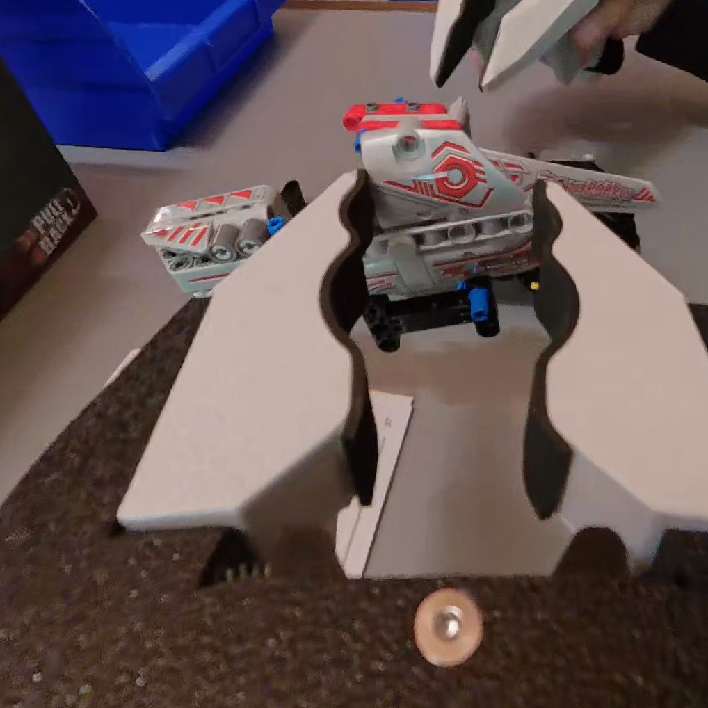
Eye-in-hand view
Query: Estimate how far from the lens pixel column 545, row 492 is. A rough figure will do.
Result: About 8cm.
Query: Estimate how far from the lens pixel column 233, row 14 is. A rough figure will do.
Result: About 37cm.
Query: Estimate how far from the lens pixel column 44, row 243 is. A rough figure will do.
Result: About 30cm.
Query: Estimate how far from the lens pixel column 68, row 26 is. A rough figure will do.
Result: About 29cm.
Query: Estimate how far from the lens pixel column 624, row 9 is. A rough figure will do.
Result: About 22cm.
